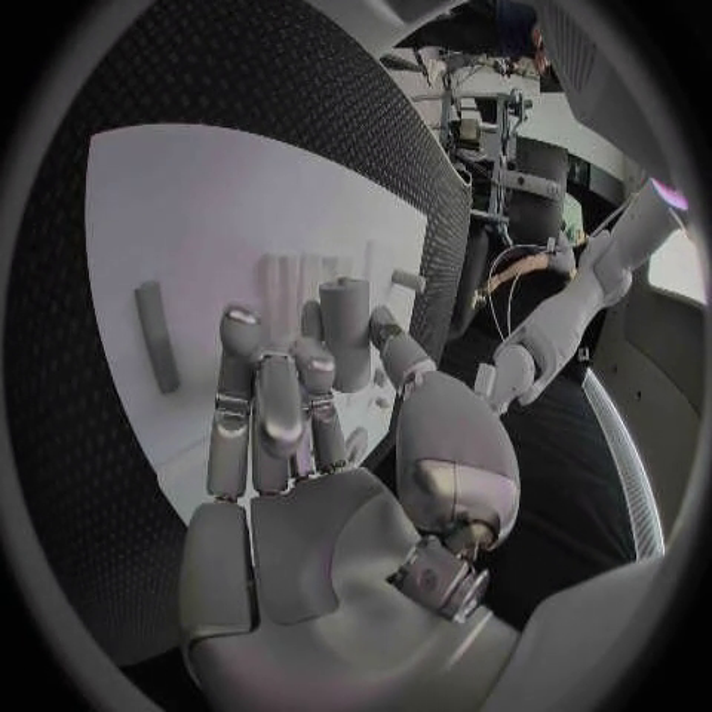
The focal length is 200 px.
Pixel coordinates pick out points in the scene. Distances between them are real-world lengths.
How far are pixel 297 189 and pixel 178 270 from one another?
3.71 inches

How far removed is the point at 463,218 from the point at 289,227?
1.848 ft

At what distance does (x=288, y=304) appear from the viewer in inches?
6.01

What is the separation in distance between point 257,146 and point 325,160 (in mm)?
60

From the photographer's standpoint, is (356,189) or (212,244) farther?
(356,189)

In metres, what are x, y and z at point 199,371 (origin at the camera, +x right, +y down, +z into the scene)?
(-0.104, 0.010, 0.111)

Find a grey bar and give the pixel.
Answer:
[155, 335]

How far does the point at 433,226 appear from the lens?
33.3 centimetres

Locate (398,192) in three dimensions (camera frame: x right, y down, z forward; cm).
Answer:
(5.9, -16.7, 22.2)

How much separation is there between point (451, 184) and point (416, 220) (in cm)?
20.2

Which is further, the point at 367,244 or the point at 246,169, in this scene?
the point at 367,244

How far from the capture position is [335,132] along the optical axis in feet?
0.434

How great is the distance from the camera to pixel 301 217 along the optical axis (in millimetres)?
137

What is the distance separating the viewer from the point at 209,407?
12.3 cm

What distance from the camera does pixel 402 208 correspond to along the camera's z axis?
0.233 m

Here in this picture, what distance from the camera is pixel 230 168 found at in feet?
0.288

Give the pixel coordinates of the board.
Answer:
(178, 208)

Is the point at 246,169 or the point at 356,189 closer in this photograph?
the point at 246,169

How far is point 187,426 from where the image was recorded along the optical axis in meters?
0.111
